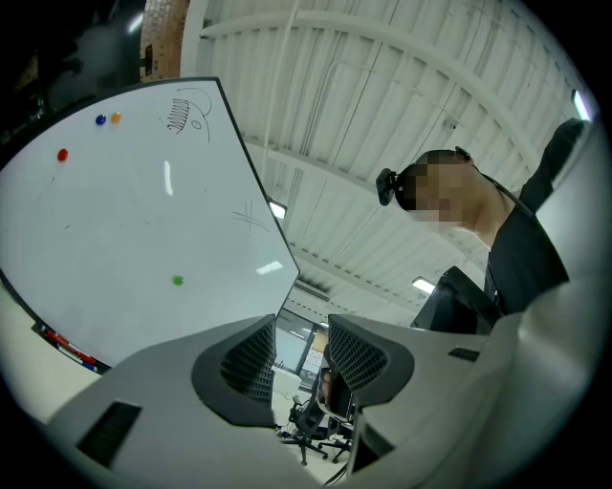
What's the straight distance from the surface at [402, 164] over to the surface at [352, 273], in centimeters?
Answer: About 222 centimeters.
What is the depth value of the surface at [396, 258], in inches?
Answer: About 85 inches.
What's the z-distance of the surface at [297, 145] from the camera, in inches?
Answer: About 61 inches.
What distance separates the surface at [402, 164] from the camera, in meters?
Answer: About 1.26 meters.
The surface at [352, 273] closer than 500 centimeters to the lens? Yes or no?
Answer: Yes.
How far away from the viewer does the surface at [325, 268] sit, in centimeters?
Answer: About 293 centimeters.
